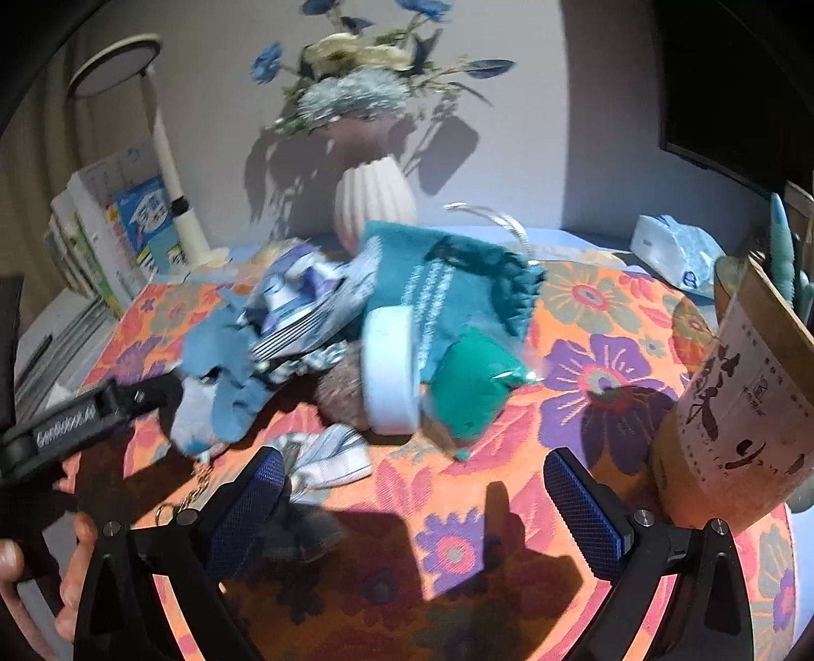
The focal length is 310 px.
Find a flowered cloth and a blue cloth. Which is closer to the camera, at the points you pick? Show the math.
Flowered cloth: at (456, 561), depth ~ 12.0 cm
Blue cloth: at (456, 280), depth ~ 18.5 cm
Comparison: 12.0 < 18.5
Closer to the camera: flowered cloth
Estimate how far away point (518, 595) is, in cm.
10.3
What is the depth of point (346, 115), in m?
0.22
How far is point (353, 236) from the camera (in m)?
0.31
